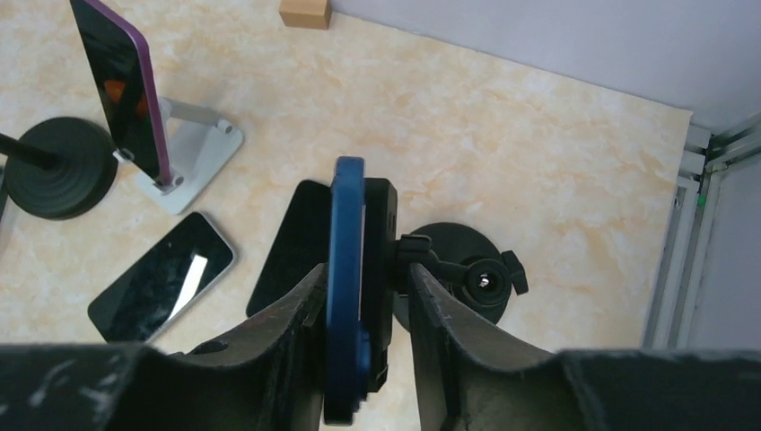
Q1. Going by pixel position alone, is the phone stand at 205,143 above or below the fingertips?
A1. above

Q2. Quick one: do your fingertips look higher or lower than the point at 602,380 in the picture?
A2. higher

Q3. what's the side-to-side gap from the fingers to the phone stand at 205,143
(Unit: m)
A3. left 0.178

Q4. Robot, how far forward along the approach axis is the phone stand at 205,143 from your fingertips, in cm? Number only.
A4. 23.9

